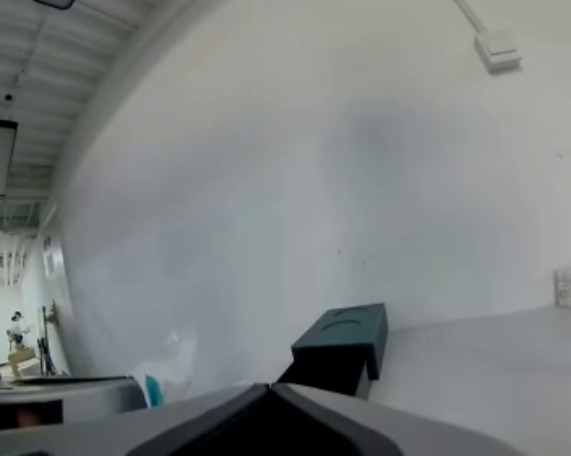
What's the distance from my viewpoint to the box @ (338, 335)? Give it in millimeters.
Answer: approx. 421 mm
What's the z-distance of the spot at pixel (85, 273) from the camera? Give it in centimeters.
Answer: approx. 144.4 cm
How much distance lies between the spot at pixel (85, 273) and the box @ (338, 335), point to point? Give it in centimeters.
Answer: approx. 187.2 cm
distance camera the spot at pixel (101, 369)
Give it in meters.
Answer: approx. 1.407 m
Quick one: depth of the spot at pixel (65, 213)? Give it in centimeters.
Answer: approx. 168.6 cm
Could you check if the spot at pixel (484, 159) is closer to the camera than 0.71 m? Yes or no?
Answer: yes
